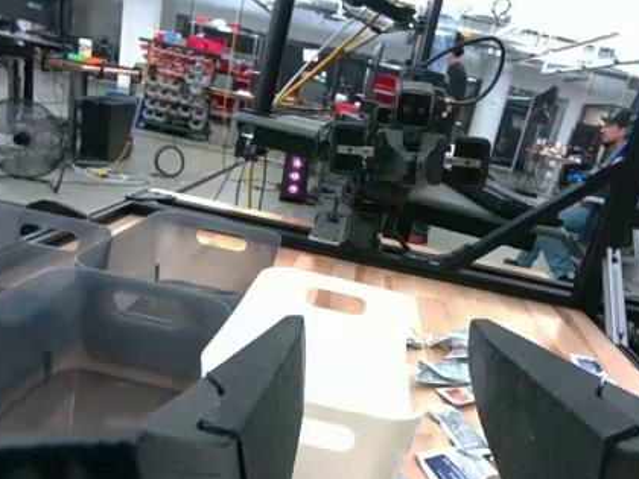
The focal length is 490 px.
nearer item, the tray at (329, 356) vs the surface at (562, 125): tray at (329, 356)
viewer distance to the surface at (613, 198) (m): 0.721
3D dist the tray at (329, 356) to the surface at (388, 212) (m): 0.459
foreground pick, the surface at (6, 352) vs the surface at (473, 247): surface at (6, 352)
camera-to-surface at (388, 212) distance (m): 0.805
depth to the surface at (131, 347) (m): 0.428
